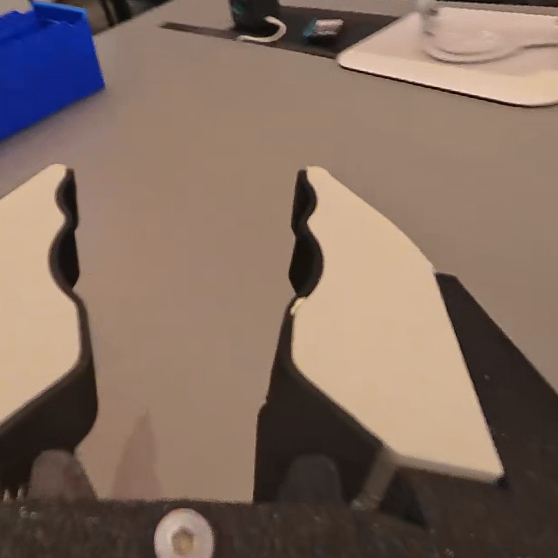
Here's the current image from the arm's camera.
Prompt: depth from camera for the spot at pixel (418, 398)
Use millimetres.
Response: approximately 76 millimetres

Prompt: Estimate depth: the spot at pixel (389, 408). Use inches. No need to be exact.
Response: approximately 3 inches

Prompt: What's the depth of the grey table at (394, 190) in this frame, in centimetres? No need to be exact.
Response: approximately 37 centimetres

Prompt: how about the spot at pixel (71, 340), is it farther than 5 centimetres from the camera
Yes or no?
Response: yes

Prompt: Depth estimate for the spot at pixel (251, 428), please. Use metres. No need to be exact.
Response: approximately 0.26 metres

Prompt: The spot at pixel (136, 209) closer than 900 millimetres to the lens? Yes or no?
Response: yes

